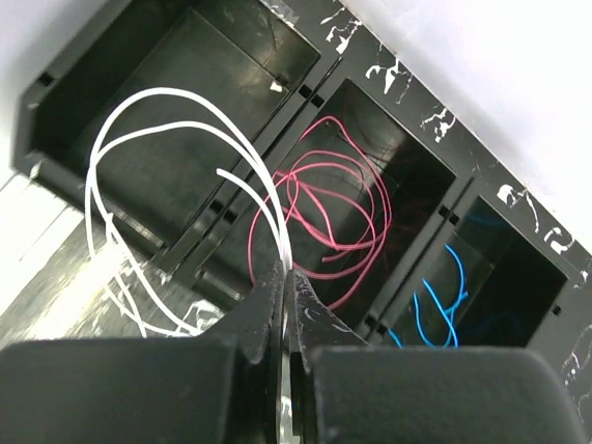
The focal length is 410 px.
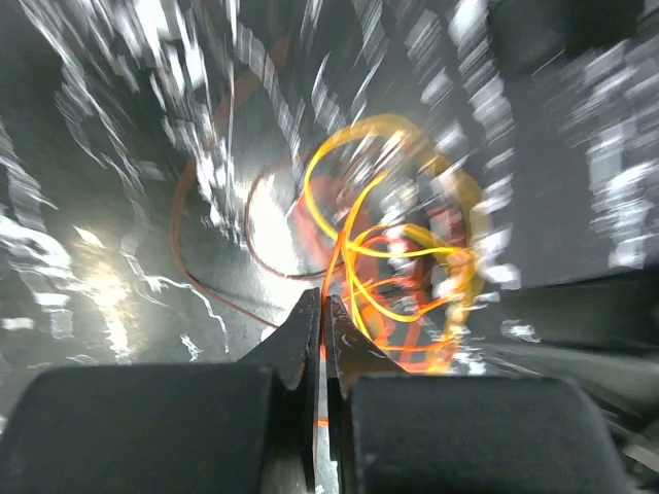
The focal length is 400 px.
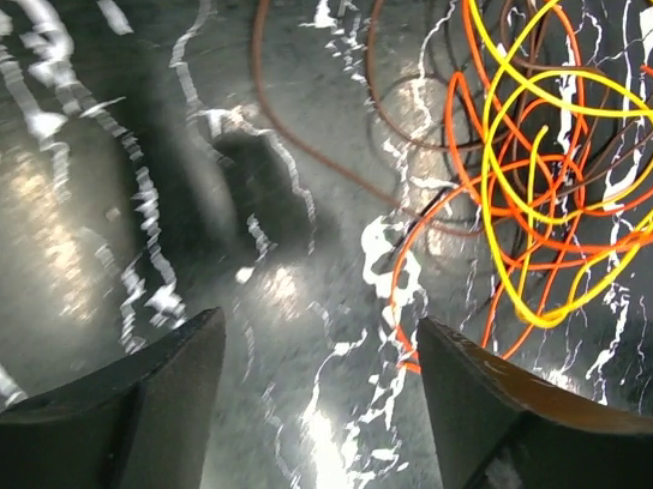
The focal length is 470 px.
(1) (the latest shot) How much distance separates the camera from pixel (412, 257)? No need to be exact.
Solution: It's roughly 21cm from the lens.
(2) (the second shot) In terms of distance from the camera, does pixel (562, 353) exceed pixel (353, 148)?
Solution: No
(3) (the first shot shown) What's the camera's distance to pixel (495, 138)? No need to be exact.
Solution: The depth is 35cm.
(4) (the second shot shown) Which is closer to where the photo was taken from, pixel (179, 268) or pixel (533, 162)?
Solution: Pixel (179, 268) is nearer the lens.
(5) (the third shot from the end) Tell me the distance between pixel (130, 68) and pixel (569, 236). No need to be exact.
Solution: I'd say 42cm.
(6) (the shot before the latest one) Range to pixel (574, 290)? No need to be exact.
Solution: It's about 23cm away.
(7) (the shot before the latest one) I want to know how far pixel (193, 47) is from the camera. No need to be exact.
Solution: 20cm, roughly.
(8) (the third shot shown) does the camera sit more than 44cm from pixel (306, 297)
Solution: No
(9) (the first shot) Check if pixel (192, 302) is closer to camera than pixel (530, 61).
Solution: No
